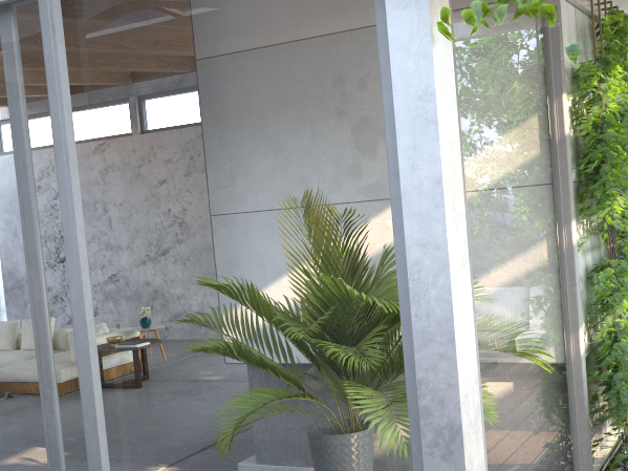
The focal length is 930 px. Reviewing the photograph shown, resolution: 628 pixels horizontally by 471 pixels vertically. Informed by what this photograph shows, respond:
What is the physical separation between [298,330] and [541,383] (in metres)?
1.38

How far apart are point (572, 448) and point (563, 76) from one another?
1898mm

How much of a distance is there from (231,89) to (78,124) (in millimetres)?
770

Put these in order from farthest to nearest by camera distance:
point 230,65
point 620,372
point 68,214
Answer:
1. point 620,372
2. point 68,214
3. point 230,65

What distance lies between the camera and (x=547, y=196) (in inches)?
180

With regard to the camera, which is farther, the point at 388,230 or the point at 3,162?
the point at 3,162

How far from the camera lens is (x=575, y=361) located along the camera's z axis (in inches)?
191

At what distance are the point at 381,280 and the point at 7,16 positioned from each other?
1.97m

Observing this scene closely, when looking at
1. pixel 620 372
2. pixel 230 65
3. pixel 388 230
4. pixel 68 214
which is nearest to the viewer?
pixel 388 230

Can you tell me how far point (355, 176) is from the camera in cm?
333

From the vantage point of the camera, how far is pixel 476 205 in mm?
3564

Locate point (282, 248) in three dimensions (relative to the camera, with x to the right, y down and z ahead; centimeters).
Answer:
(-12, 5, 348)

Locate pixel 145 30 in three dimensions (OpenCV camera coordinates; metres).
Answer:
(-0.67, -0.81, 3.71)

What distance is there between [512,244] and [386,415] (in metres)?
1.05

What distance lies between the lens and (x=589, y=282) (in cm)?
521

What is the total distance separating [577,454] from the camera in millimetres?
4797

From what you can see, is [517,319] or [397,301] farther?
[517,319]

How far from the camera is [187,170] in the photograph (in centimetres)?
366

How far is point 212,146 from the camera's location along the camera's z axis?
3599 mm

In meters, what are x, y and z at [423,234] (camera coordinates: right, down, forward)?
(0.36, 0.00, 3.12)

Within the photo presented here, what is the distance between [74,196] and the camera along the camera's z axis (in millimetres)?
3828

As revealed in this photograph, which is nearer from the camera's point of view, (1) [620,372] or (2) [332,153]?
(2) [332,153]

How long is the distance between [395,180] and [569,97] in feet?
6.75
